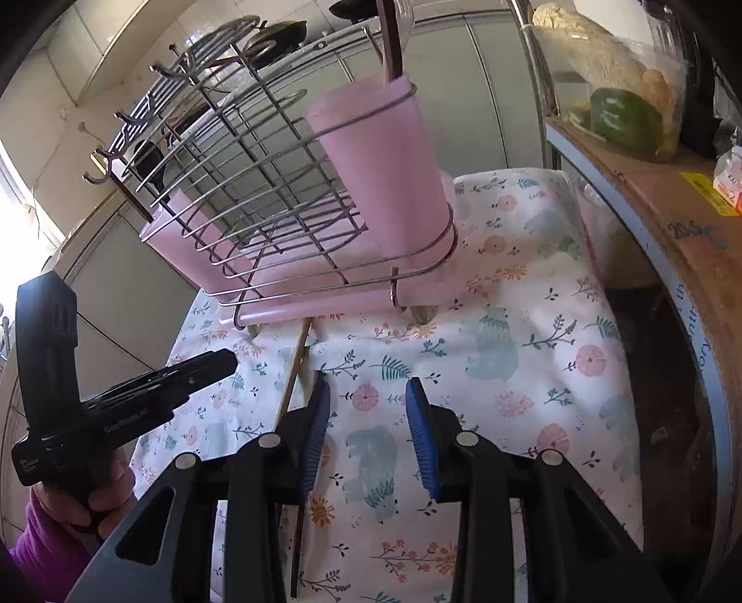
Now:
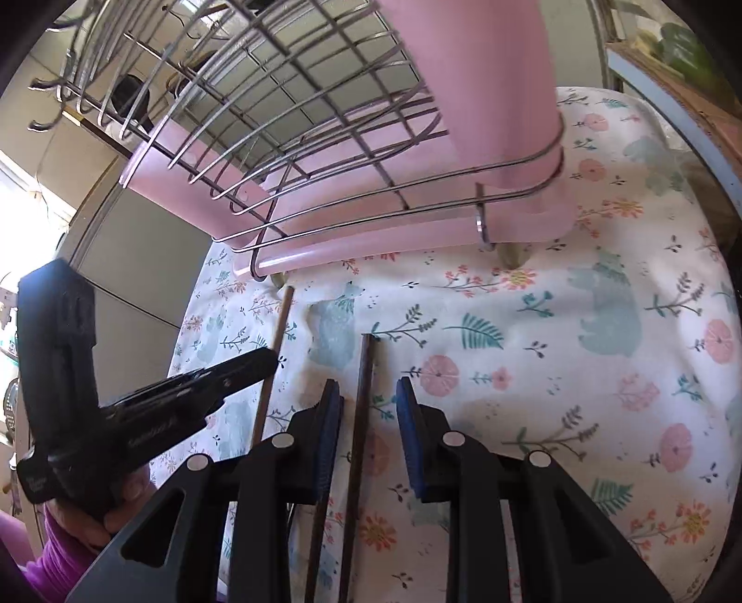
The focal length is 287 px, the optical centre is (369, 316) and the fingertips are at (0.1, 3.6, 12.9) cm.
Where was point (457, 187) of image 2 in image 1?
[380, 269]
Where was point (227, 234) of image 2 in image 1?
[217, 291]
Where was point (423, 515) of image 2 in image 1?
[354, 494]
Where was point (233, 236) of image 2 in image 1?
[222, 293]
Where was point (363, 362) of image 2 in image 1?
[314, 390]
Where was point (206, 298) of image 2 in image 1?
[191, 341]
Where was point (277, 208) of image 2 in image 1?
[256, 275]
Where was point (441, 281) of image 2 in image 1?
[371, 334]
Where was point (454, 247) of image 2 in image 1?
[382, 309]
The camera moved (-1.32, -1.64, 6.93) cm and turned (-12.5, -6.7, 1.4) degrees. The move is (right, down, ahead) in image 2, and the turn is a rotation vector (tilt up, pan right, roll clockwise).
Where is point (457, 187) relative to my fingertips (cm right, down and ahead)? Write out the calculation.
Match in image 1: (380, 269)
Lens distortion: too large to triangulate
Depth by eye: about 13.1 cm
Right of the camera: about 4.5 cm
Down from the camera: about -6.6 cm
Offset = (right, down, depth) - fingertips = (4.5, -6.6, 13.1) - (0.1, 3.6, 12.9) = (4.4, -10.2, 0.2) cm
If I closed now, would that point be between the fingertips? no
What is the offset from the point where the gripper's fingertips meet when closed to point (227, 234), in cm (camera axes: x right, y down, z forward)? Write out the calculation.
Match in image 1: (217, 291)
Lens distortion: too large to triangulate
Depth by eye: about 20.4 cm
Right of the camera: about -11.5 cm
Down from the camera: about -6.6 cm
Offset = (right, down, depth) - fingertips = (-11.5, -6.6, 20.4) - (0.1, 3.6, 12.9) = (-11.6, -10.2, 7.5) cm
If I closed now, would that point be between the fingertips? no
